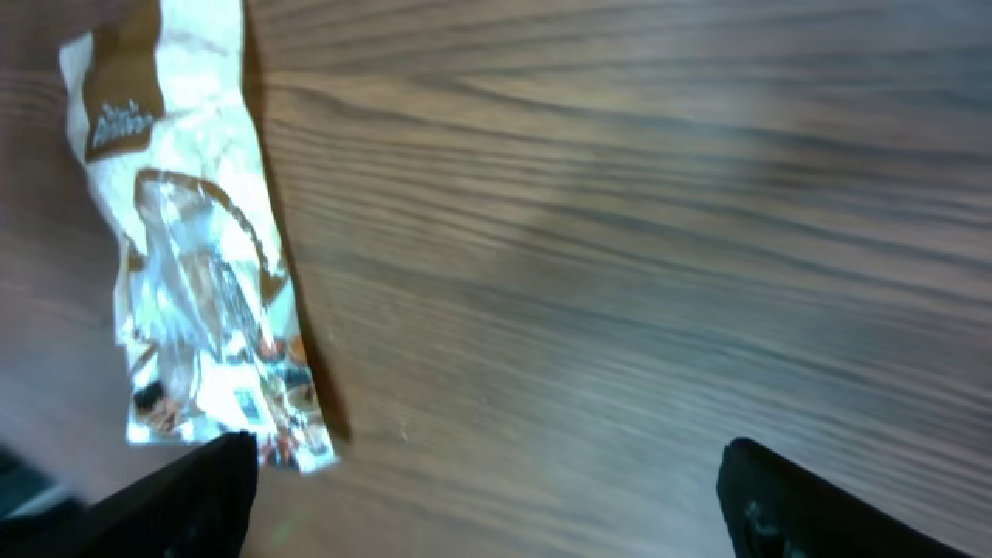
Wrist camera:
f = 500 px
If the gripper were to line up with the packet, would it shift left or right?
left
How far is the packet beyond where the jaws currently end, along the gripper axis?
about 14.2 cm
